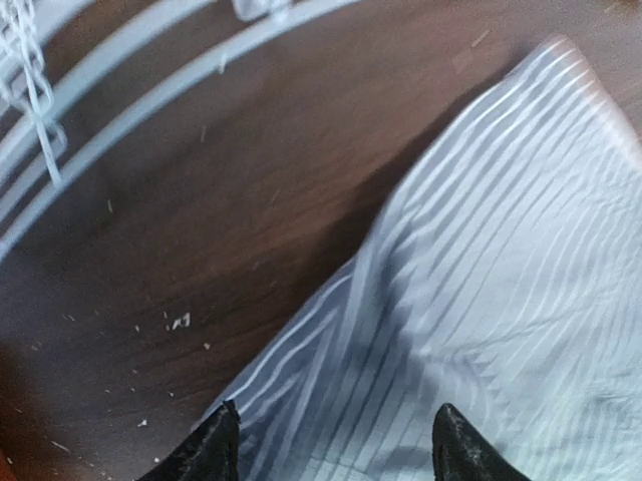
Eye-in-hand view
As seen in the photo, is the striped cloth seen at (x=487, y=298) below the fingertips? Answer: no
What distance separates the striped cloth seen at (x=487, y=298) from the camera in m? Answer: about 0.111 m
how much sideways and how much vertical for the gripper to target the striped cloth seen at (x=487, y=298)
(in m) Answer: 0.055 m right / 0.024 m up
